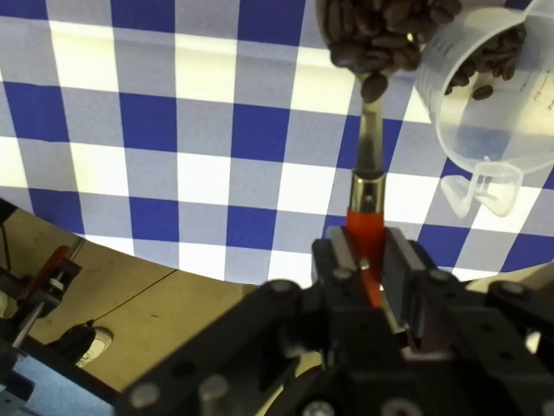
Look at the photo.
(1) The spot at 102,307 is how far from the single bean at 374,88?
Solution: 166.3 cm
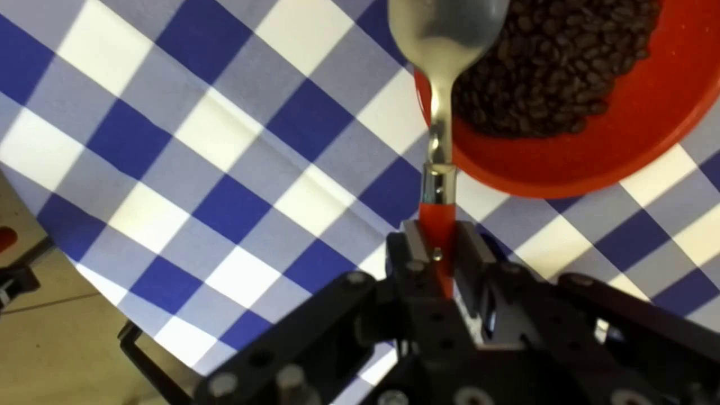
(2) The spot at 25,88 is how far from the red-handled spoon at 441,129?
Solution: 26.3 cm
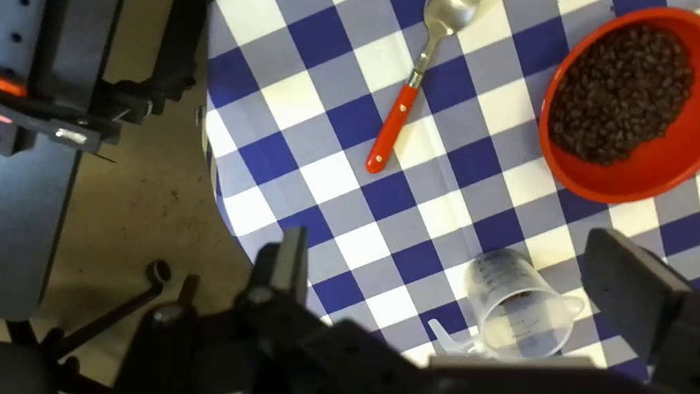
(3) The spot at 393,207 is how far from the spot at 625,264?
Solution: 36.6 cm
